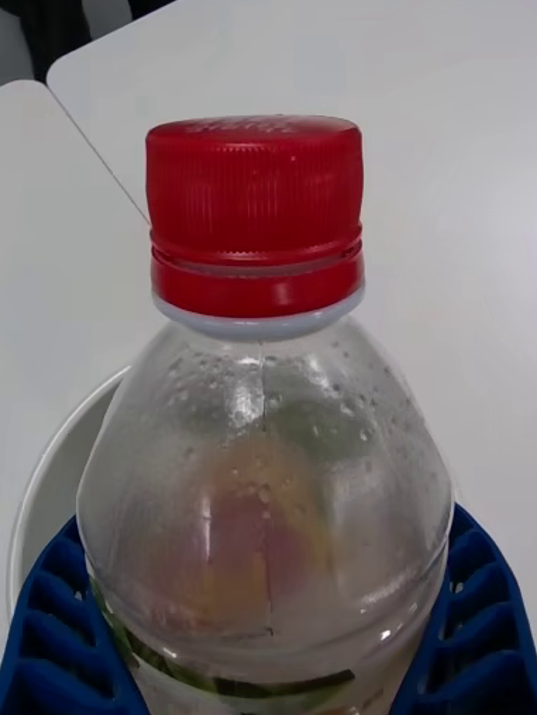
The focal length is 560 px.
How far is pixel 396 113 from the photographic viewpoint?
1.996 feet

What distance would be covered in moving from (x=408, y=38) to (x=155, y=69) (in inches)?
12.12

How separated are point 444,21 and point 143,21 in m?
0.377

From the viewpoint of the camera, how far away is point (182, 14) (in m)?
0.671

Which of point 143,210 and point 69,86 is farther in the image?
point 69,86

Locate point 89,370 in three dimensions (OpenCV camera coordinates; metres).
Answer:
(-0.167, 0.012, 0.517)

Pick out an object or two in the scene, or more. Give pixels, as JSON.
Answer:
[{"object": "bottle", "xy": [265, 435]}]

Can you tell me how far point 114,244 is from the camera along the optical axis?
56.2 centimetres

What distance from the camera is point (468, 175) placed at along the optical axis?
577mm

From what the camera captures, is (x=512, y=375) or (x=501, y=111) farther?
(x=501, y=111)

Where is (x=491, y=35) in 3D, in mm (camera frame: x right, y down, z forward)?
(271, -392, 647)

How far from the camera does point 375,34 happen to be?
65.2cm

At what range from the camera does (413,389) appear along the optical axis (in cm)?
50.3

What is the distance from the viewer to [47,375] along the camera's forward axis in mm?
515

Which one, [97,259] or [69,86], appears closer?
[97,259]

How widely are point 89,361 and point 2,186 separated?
0.234 metres

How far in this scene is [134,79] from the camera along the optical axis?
25.05 inches

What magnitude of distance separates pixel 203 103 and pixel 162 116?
0.049 m
